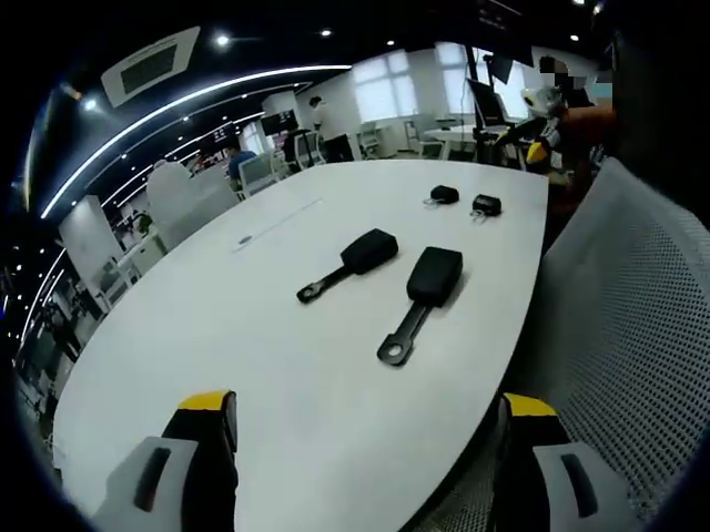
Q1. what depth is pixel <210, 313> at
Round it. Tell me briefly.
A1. That's 34cm.

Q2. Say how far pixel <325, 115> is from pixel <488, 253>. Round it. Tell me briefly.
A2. I get 391cm.

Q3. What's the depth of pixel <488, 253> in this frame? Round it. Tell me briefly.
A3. 30cm or so.

